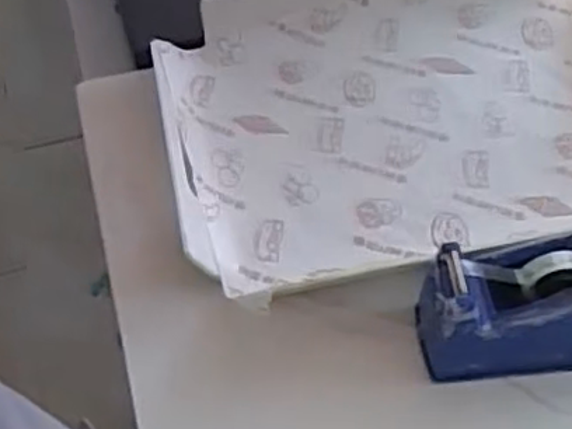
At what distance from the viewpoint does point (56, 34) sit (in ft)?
6.210

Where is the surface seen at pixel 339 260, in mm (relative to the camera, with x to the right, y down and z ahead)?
(37, 30, 597)

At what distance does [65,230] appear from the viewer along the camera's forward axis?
66.87 inches

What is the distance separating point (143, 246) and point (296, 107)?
0.163 metres

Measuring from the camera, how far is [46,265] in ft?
5.474

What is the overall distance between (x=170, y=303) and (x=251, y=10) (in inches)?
10.05

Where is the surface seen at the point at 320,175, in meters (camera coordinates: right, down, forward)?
(0.025, -0.029, 0.636)

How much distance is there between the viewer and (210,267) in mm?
570

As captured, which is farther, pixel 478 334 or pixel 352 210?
pixel 352 210

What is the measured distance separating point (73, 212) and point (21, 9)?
57.4cm

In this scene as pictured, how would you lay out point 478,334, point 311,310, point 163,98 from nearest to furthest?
1. point 478,334
2. point 311,310
3. point 163,98

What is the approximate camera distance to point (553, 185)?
625 millimetres

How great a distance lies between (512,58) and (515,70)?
1.3 cm

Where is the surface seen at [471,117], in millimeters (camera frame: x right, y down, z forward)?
(141, -75, 662)

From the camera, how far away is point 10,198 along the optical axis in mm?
1723

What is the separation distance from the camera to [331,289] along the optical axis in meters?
0.581

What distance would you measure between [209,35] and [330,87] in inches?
4.23

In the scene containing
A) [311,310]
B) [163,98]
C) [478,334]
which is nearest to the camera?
[478,334]

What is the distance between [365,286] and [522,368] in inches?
4.37

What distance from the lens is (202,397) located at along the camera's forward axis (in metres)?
0.542

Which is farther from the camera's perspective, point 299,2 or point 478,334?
point 299,2

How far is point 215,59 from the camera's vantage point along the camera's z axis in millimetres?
700
